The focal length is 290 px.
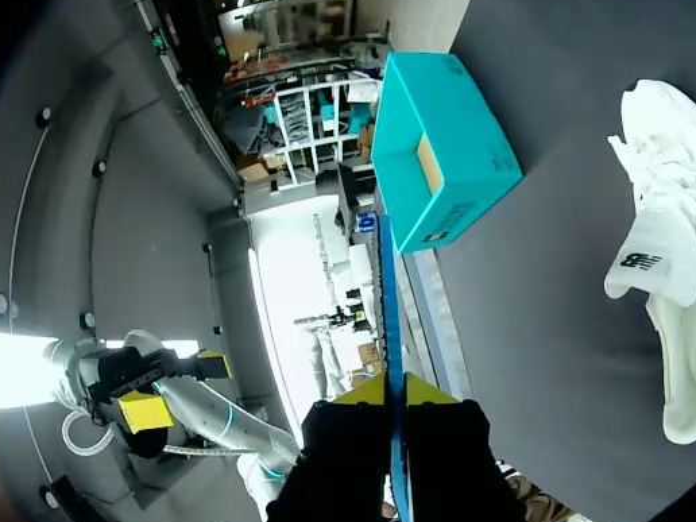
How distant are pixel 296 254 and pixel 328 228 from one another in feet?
2.224

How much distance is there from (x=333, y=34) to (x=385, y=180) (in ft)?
12.286

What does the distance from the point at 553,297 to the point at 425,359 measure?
100.7 centimetres

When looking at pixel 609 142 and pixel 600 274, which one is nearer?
pixel 609 142

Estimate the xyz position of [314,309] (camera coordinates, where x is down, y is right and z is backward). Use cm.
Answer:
(77.0, -54.1, -449.8)

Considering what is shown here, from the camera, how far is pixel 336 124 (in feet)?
12.201

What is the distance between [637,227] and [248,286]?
493.3cm

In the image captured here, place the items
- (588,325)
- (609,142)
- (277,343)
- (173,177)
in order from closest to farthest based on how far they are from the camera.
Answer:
(609,142)
(588,325)
(173,177)
(277,343)

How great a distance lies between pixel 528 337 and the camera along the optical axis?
1.390ft

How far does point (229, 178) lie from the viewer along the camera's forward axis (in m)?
4.781

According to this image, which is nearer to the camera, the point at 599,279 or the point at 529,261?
the point at 599,279

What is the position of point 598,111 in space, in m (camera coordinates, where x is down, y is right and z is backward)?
(-0.171, 0.260, -0.184)

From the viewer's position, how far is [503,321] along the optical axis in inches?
19.74

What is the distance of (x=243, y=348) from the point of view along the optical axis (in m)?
4.547

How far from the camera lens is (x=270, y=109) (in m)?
2.974

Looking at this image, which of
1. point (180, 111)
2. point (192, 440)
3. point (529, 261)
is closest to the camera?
point (529, 261)

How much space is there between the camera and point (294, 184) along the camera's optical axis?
4.676 m

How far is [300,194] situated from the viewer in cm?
477.3

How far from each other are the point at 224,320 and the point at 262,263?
122.4 cm

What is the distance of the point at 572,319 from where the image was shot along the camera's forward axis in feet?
0.987

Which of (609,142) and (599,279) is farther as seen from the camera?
(599,279)

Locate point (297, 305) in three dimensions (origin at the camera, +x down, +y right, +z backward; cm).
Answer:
(71.3, -83.4, -454.3)

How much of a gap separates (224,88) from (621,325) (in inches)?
141.31
